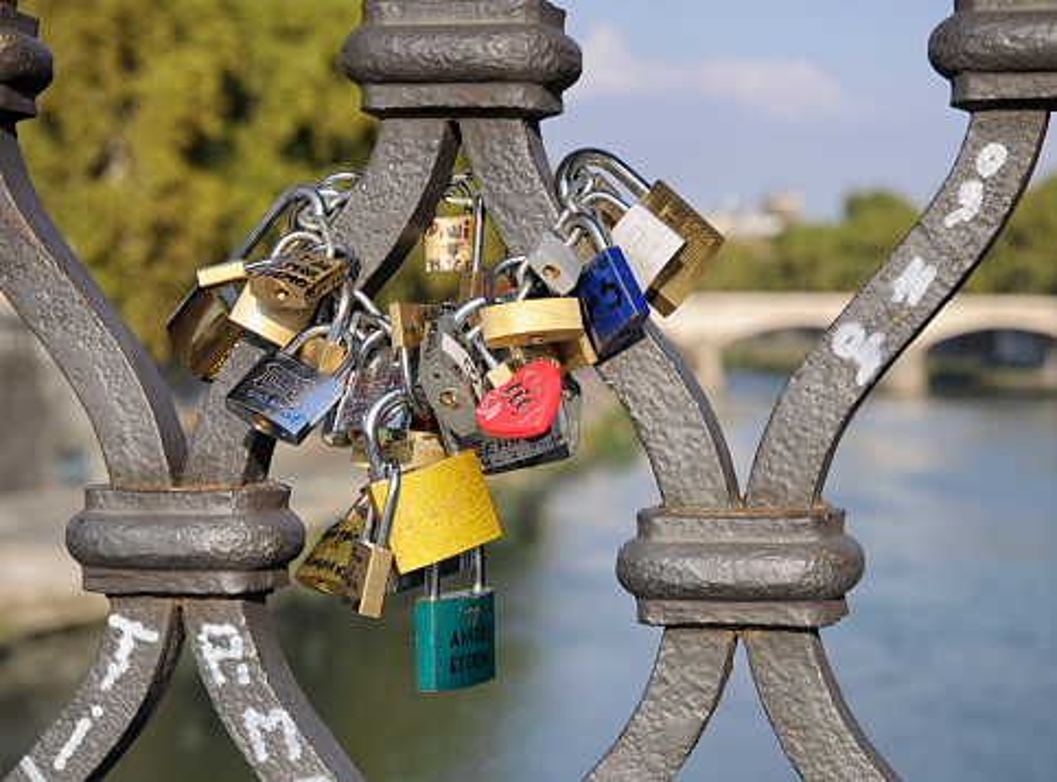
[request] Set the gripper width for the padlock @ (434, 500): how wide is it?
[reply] 1.7 in
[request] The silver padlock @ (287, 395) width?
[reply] 1.7 in
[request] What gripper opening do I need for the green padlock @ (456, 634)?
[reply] 1.4 in
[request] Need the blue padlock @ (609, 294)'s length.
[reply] 2.2 in
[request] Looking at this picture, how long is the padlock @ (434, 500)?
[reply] 3.0 in
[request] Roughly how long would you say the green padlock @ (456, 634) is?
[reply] 2.6 in
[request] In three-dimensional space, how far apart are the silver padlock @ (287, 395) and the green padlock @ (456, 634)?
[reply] 5.3 in
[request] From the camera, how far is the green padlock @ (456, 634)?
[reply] 41.0 in
